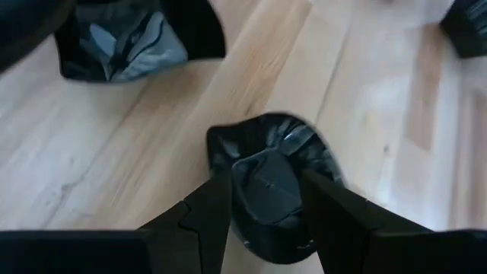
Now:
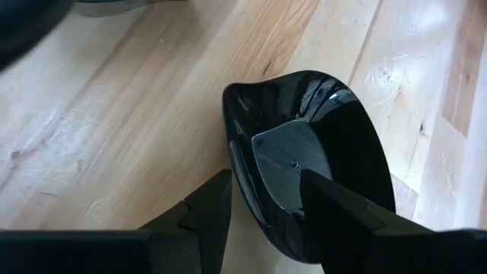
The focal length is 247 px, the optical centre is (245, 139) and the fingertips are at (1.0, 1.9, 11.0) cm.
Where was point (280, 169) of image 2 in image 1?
[256, 189]
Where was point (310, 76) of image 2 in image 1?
[272, 117]
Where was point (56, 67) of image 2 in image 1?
[91, 122]
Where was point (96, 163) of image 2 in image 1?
[120, 190]
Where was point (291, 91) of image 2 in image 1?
[259, 129]
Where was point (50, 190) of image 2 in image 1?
[88, 212]
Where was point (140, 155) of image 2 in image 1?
[152, 183]
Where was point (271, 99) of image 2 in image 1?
[244, 136]
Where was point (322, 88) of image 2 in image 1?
[282, 127]
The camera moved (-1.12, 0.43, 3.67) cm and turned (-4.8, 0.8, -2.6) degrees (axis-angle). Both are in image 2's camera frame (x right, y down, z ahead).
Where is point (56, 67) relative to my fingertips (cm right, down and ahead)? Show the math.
Match in image 1: (91, 122)
Lens distortion: small
Without the rotation = (91, 122) rotated by (4.8, -0.8, 2.6) degrees = (86, 94)
Shift in x = 86 - 56 = 30 px
Pixels from centre = 86 - 245 = -159 px
Depth = (focal length * move right - pixels from centre * move ahead) / shift = (247 * (-1.12) - (-159) * 3.67) / 30 = (-276.64 - (-583.53)) / 30 = 306.89 / 30 = 10.2 cm
Right of the camera = (x - centre x) * depth / focal length = (56 - 245) * 10.2 / 247 = -7.8 cm
Down from the camera = (y - centre y) * depth / focal length = (67 - 139) * 10.2 / 247 = -3.0 cm
Offset = (right, down, depth) - fingertips = (-7.8, -3.0, 10.2) - (1.0, 1.9, 11.0) = (-8.8, -4.9, -0.8) cm
Is that point where the fingertips would close? no
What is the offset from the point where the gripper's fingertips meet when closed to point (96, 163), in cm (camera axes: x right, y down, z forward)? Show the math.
Match in image 1: (120, 190)
Lens distortion: small
Without the rotation = (120, 190) rotated by (4.8, -0.8, 2.6) degrees = (116, 163)
Shift in x = 116 - 96 = 20 px
Pixels from centre = 116 - 245 = -129 px
Depth = (focal length * move right - pixels from centre * move ahead) / shift = (247 * (-1.12) - (-129) * 3.67) / 20 = (-276.64 - (-473.43)) / 20 = 196.79 / 20 = 9.8 cm
Right of the camera = (x - centre x) * depth / focal length = (96 - 245) * 9.8 / 247 = -5.9 cm
Down from the camera = (y - centre y) * depth / focal length = (163 - 139) * 9.8 / 247 = 1.0 cm
Offset = (right, down, depth) - fingertips = (-5.9, 1.0, 9.8) - (1.0, 1.9, 11.0) = (-6.9, -0.9, -1.2) cm
Is that point where the fingertips would close? no
